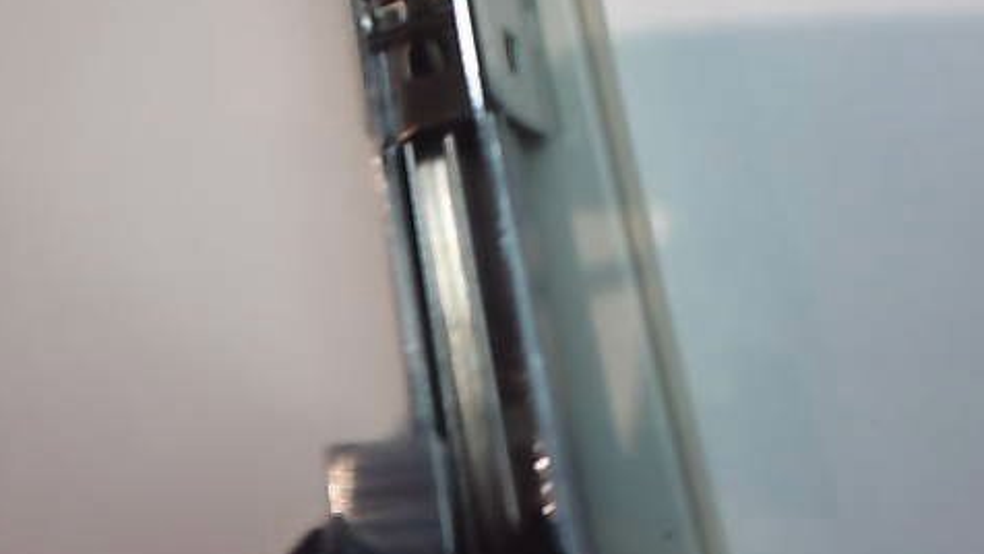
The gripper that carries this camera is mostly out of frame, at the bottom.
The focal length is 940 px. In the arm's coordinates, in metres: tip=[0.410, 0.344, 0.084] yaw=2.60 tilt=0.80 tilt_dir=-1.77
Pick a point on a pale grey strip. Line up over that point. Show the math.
Pale grey strip: at (441, 300)
Where the gripper would land: (430, 550)
Gap right in the picture ≈ -0.003 m
Gap up in the picture ≈ 0.026 m
Picture right, in the arm's axes = (cos(yaw), sin(yaw)) = (cos(2.60), sin(2.60)) = (-0.857, 0.516)
Picture up, in the arm's axes = (-sin(yaw), cos(yaw)) = (-0.516, -0.857)
Move = gap right × picture right + gap up × picture up = -0.003 × (-0.857, 0.516) + 0.026 × (-0.516, -0.857) = (-0.011, -0.024) m
New position = tip + move = (0.410, 0.344) + (-0.011, -0.024) = (0.399, 0.320) m
Length of the move = √((-0.011)² + (-0.024)²) = 0.026 m
Lined up before moving (within 0.02 m)? 0.026 ≥ 0.02, so no
